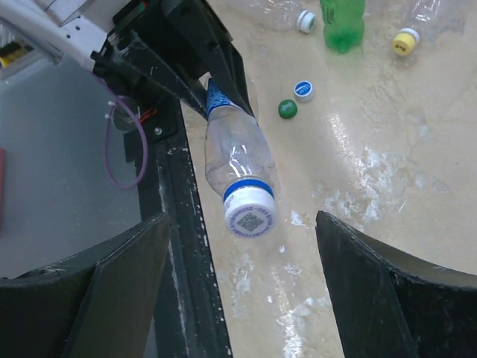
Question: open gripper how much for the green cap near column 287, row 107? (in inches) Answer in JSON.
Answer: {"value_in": 1.1}

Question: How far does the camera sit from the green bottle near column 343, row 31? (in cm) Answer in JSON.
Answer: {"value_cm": 43.1}

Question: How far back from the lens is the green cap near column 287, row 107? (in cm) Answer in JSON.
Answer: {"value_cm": 46.1}

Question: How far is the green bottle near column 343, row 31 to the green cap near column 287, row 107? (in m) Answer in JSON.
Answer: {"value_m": 0.136}

